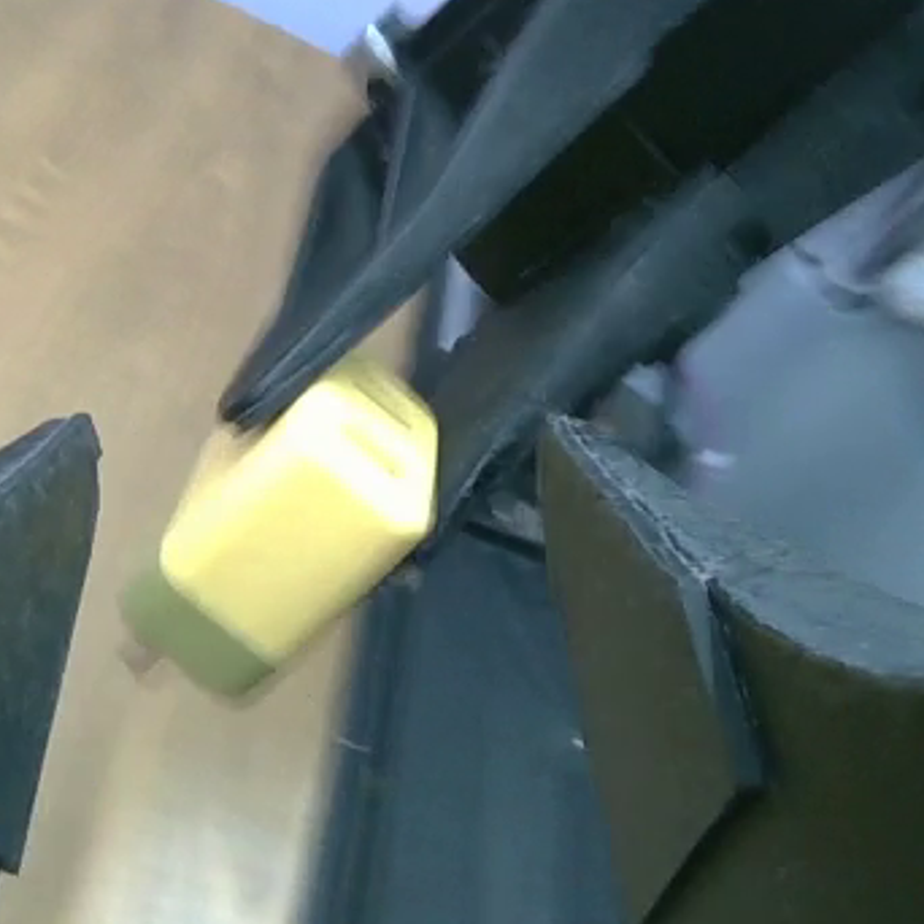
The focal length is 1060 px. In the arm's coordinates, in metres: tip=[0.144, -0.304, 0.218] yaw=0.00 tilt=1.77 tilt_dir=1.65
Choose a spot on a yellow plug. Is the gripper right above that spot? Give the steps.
Yellow plug: at (293, 520)
Where the gripper would land: (317, 435)
Gap right in the image ~ 0.000 m
Gap up in the image ~ -0.008 m
Image right, in the arm's axes = (cos(yaw), sin(yaw)) = (cos(0.00), sin(0.00)) = (1.000, 0.000)
Image up, in the arm's axes = (-sin(yaw), cos(yaw)) = (0.000, 1.000)
Move = gap right * image right + gap up * image up = 0.000 * (1.000, 0.000) + (-0.008) * (0.000, 1.000) = (0.000, -0.008) m
Target = tip + move = (0.144, -0.304) + (0.000, -0.008) = (0.144, -0.312) m
Length of the move = sqrt(0.000**2 + (-0.008)**2) = 0.008 m
Lined up (within 0.02 m)? 0.008 < 0.02, so yes
